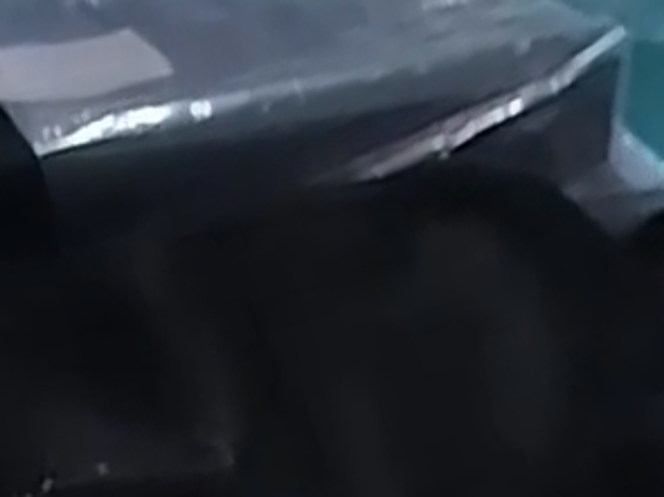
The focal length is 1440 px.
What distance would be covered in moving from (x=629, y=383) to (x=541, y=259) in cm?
4.6

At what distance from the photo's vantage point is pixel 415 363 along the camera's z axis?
413 mm

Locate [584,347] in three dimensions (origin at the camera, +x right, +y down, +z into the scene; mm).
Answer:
(71, 28, 416)

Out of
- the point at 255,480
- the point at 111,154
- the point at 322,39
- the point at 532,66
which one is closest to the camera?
the point at 255,480

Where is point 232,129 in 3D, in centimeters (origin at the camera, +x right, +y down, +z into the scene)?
(-3.0, -3.7, 44.5)

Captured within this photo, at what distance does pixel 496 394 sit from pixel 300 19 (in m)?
0.188

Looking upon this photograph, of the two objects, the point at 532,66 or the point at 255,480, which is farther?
the point at 532,66

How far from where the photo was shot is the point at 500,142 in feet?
1.492

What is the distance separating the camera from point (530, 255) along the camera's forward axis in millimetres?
431

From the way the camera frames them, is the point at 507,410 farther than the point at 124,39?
No

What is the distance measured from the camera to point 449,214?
438mm

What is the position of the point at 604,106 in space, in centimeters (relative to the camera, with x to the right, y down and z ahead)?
(8.8, -4.6, 48.4)

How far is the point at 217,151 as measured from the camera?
44.4cm

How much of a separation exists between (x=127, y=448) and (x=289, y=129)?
119 millimetres

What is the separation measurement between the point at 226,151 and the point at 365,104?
46 mm

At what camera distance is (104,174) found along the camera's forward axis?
428 millimetres

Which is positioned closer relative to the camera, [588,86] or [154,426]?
[154,426]

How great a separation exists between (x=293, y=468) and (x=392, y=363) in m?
0.046

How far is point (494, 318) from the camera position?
41.9 centimetres

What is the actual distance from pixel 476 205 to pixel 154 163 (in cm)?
9.8

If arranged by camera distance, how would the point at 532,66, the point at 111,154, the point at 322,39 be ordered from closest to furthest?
the point at 111,154 < the point at 532,66 < the point at 322,39

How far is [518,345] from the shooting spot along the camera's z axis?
0.413m

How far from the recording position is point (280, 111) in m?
0.448
